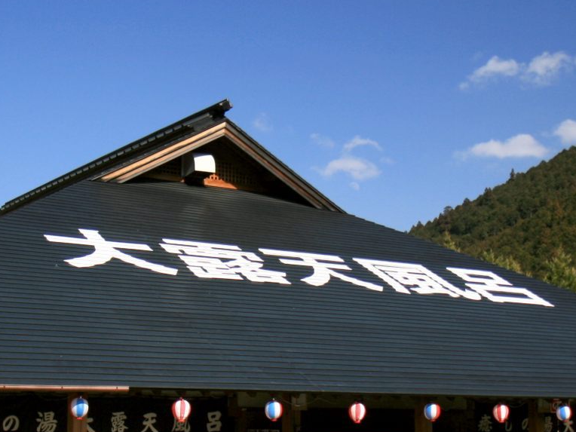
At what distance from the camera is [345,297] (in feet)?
55.2

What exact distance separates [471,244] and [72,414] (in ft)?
227

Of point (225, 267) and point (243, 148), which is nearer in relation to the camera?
point (225, 267)

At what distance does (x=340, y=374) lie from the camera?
45.0 ft

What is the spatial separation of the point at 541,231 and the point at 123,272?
209 ft

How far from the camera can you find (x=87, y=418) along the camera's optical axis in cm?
1281

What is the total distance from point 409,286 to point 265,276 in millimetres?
3256

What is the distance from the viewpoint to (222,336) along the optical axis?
45.5 feet

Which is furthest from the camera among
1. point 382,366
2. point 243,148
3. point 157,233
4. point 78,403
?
point 243,148

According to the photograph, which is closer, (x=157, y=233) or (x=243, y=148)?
(x=157, y=233)

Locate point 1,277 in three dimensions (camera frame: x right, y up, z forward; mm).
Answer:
(-4092, -887, 13813)

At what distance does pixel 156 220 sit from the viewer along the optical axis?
17964mm

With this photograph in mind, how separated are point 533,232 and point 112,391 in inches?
2668

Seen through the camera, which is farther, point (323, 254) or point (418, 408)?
point (323, 254)

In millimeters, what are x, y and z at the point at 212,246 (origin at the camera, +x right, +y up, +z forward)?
(-1363, -560, 17464)

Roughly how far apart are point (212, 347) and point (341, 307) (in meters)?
3.43

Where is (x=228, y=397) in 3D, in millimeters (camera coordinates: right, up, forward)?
(-911, -2786, 14884)

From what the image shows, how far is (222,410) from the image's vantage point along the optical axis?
15106mm

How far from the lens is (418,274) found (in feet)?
64.4

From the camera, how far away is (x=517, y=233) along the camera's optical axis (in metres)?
77.2

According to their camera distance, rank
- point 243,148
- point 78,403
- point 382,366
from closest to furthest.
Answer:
point 78,403, point 382,366, point 243,148

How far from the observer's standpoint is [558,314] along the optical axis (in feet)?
63.3

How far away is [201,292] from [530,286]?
29.4ft
